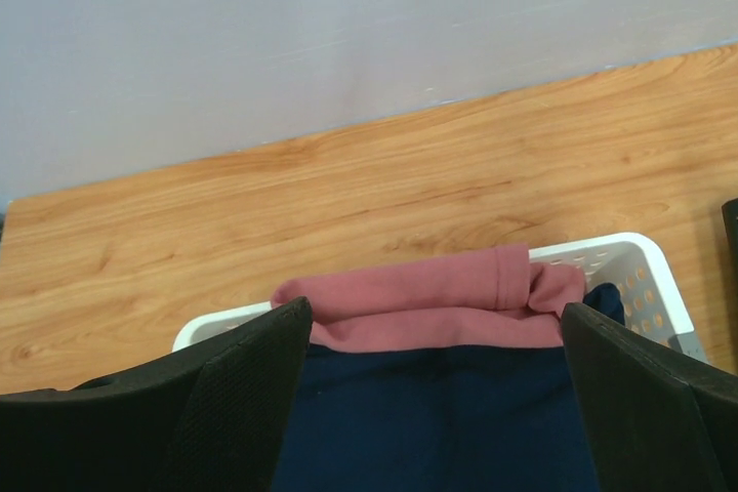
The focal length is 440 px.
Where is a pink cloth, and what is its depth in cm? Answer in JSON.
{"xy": [480, 297], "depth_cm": 25.9}
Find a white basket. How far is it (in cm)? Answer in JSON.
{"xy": [618, 258], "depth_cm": 27.8}
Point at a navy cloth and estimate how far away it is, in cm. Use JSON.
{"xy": [453, 419], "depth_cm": 25.9}
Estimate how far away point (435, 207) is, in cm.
37.5
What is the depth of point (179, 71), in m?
0.32
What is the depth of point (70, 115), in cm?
33.8
